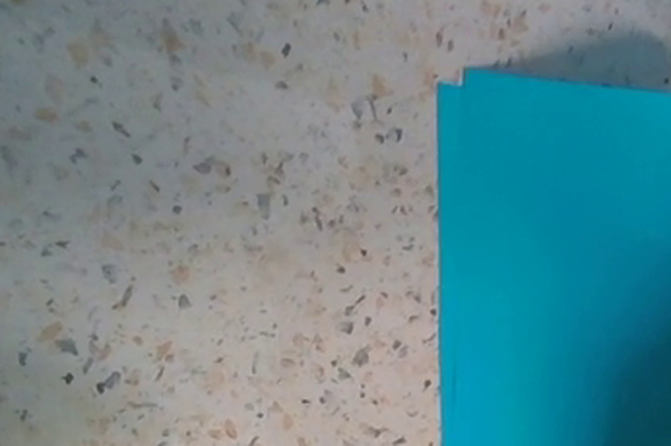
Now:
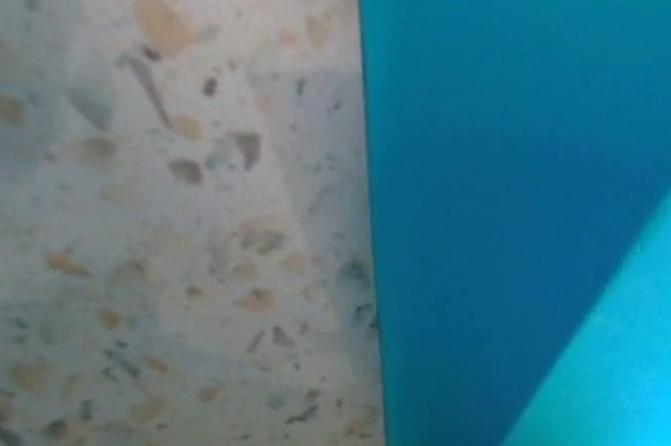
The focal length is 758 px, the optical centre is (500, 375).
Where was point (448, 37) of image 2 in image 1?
[465, 105]
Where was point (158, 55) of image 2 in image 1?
[376, 97]
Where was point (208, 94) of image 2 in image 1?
[389, 113]
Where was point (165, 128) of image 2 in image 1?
[375, 122]
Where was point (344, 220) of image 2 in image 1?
[427, 168]
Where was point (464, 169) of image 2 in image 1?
[470, 156]
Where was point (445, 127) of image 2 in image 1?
[463, 138]
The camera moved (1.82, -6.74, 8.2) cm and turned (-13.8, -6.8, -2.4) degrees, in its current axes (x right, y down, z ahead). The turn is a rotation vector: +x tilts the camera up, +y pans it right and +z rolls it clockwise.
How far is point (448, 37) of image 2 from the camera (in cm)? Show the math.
Match in image 1: (465, 105)
Lens distortion: small
Without the rotation = (465, 105) rotated by (13.8, 6.8, 2.4) degrees = (574, -126)
Shift in y = -126 - 37 = -163 px
Pixels from centre = -126 - 375 = -501 px
Depth = (focal length * move down - pixels from centre * move ahead) / shift = (758 * (-6.74) - (-501) * 8.2) / (-163) = (-5108.92 - (-4108.2)) / (-163) = -1000.72 / (-163) = 6.1 cm
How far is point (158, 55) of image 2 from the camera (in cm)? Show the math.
Match in image 1: (376, 97)
Lens distortion: small
Without the rotation = (376, 97) rotated by (13.8, 6.8, 2.4) degrees = (474, -134)
Shift in x = 474 - 158 = 316 px
Pixels from centre = 474 - 500 = -26 px
Depth = (focal length * move right - pixels from centre * move ahead) / shift = (758 * 1.82 - (-26) * 8.2) / 316 = (1379.56 - (-213.2)) / 316 = 1592.76 / 316 = 5.0 cm
